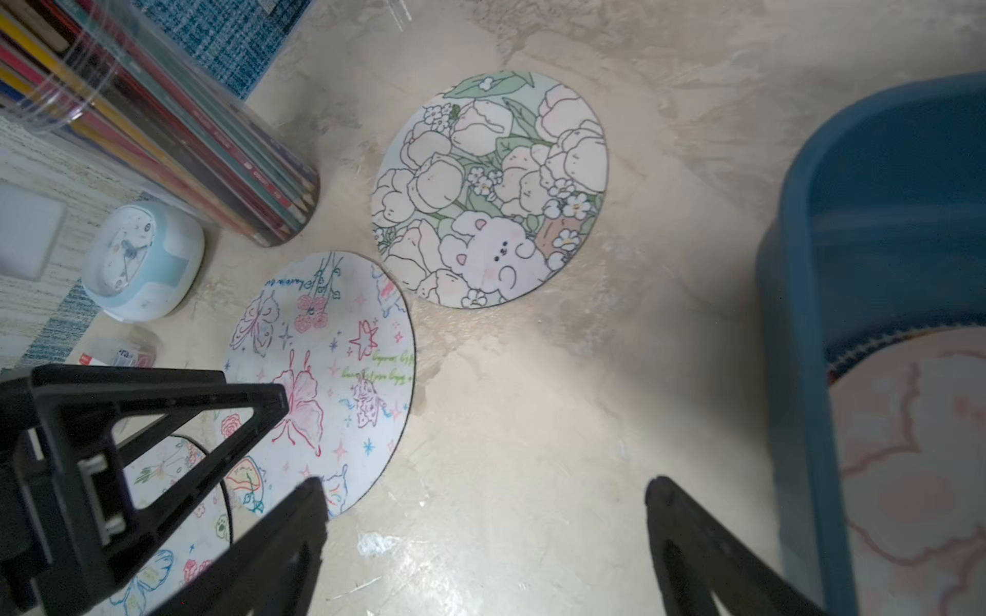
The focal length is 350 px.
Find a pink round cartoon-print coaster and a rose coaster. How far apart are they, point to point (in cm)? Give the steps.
Pink round cartoon-print coaster: at (323, 337), depth ≈ 26.3 cm
Rose coaster: at (491, 178), depth ≈ 25.7 cm
Difference across the image ≈ 16.8 cm
Depth difference = 26.3 - 25.7 = 0.6 cm
Distance = √(difference across the image² + depth difference²) = √(16.8² + 0.6²) = 16.8 cm
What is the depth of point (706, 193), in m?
0.212
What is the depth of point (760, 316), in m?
0.188
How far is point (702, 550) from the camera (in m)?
0.072
